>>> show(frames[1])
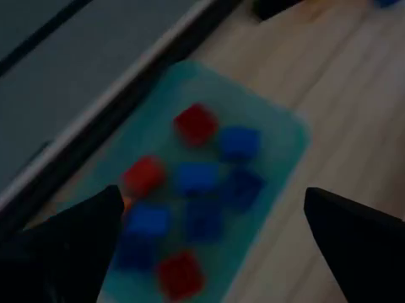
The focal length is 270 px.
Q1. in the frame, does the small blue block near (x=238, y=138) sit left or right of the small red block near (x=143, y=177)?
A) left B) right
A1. B)

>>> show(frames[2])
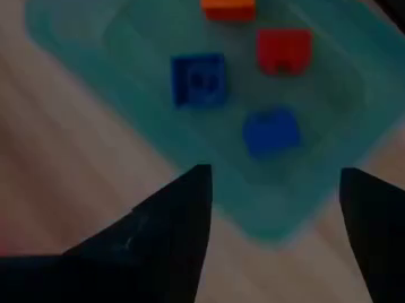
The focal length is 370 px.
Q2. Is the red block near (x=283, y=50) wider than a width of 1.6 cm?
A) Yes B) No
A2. A)

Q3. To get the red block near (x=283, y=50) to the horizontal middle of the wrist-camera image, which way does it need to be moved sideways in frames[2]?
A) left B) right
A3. A)

